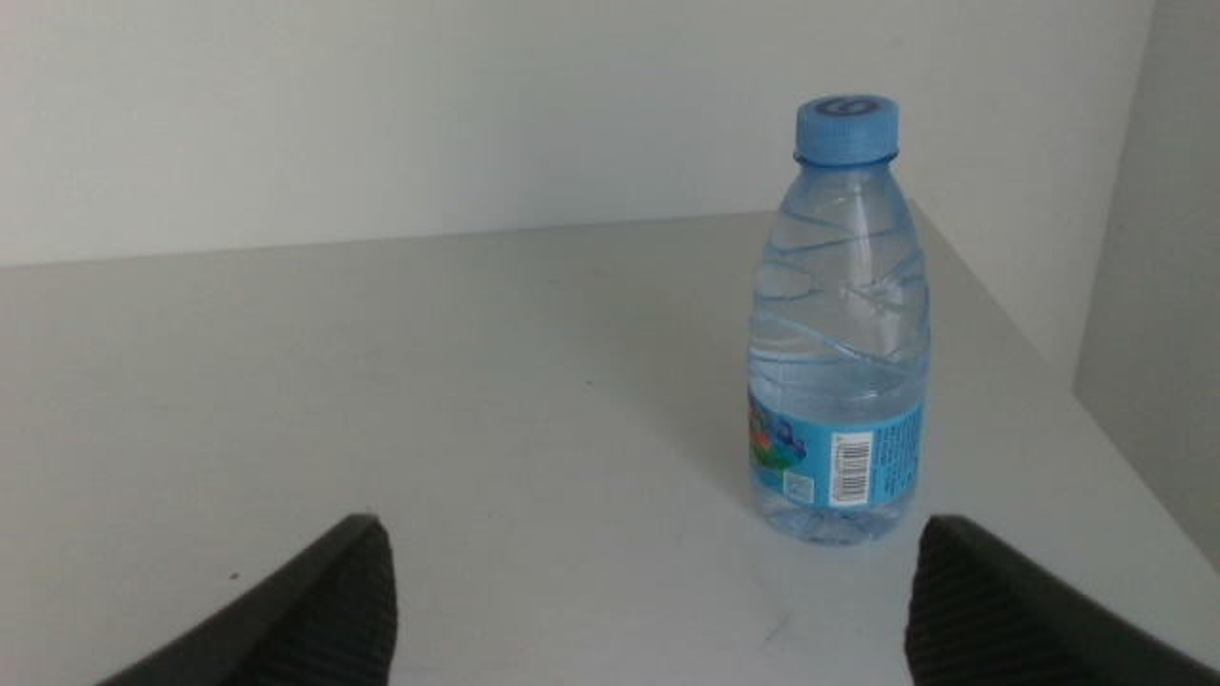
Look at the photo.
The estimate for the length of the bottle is 17.0 cm.
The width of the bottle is 6.2 cm.
